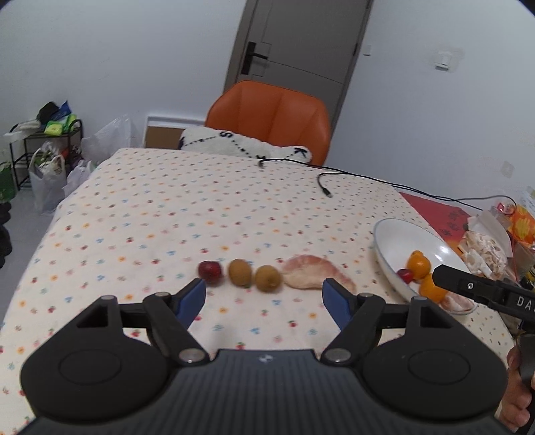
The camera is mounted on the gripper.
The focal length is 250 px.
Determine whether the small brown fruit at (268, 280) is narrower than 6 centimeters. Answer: yes
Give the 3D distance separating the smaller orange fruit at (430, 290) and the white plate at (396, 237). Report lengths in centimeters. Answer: 12.0
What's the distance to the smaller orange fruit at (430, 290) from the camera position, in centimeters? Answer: 26.1
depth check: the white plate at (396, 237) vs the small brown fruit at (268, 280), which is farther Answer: white plate
